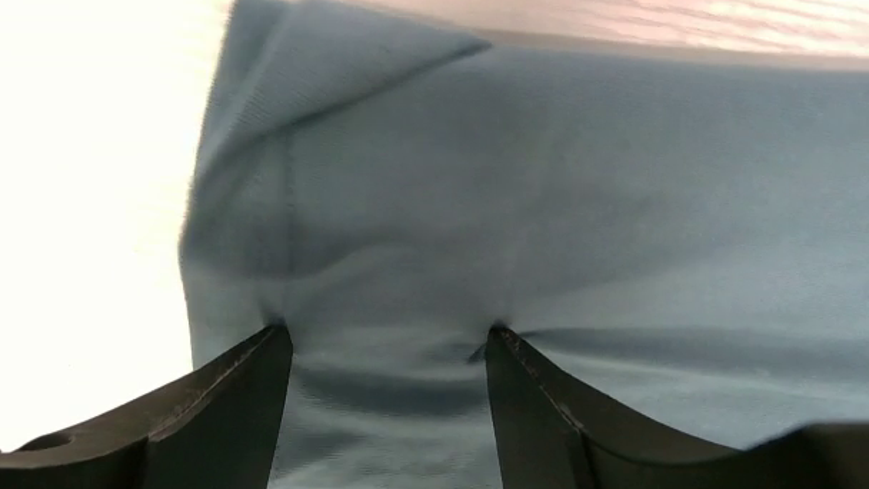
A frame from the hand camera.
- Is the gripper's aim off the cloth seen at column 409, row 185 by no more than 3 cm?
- no
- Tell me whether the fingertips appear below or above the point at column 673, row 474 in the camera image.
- above
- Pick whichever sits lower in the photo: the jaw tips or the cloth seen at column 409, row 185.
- the jaw tips
